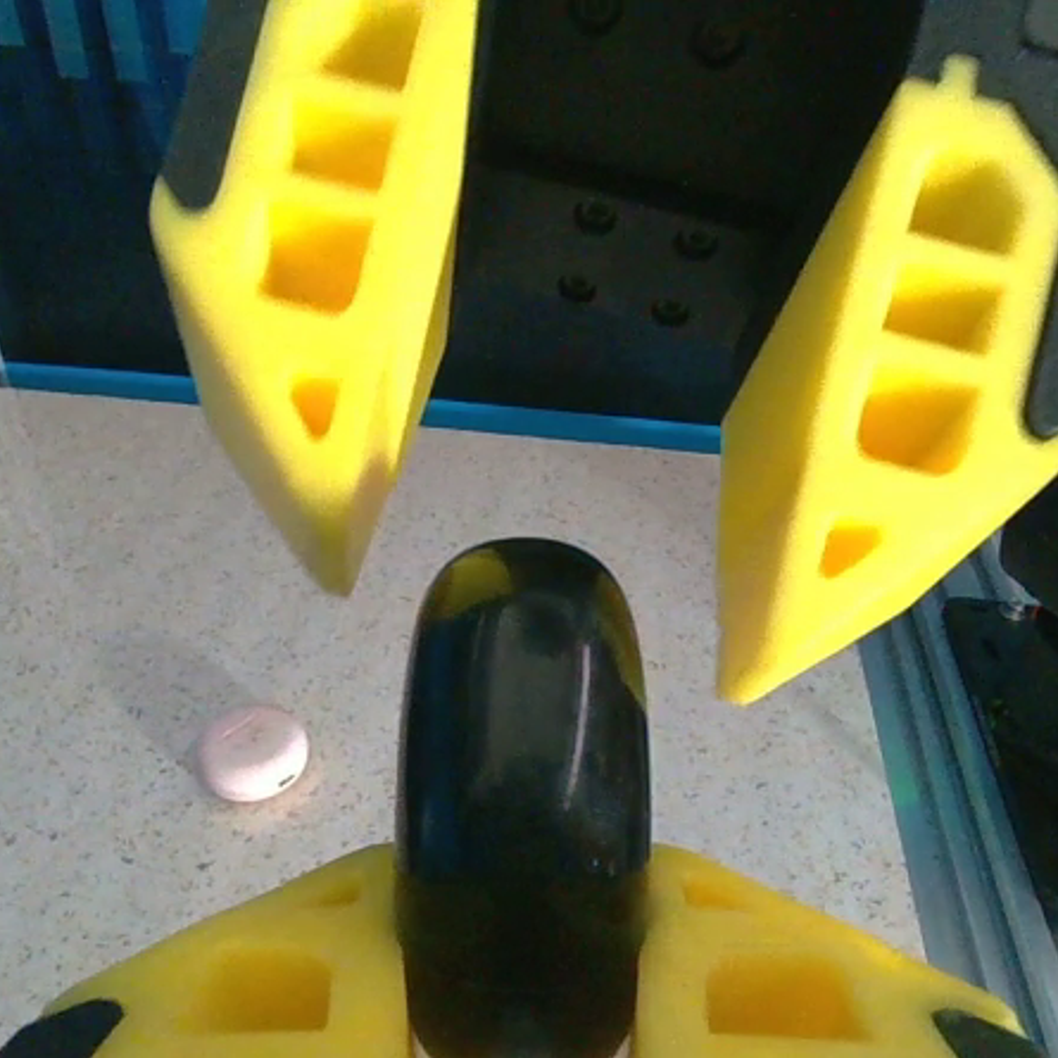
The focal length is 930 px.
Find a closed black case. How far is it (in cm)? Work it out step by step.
Location: (524, 714)
Endpoints: (398, 817), (650, 817)
Apparent span = 650 − 398 = 252 px
Real span ≈ 1.9 cm
Distance = focal length × real span / apparent span = 930 × 1.9 / 252 = 7.0 cm
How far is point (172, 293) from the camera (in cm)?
8.9
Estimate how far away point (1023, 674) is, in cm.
42.1
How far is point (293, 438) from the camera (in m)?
0.084
